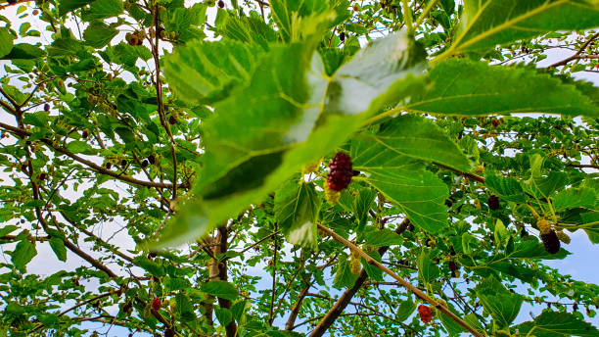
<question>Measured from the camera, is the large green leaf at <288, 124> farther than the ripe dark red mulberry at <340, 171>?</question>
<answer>No.</answer>
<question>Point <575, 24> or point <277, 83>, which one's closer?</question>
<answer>Point <277, 83>.</answer>
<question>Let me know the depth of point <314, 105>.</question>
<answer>About 12.2 cm.</answer>
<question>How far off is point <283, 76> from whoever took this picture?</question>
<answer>About 11.8 cm.</answer>
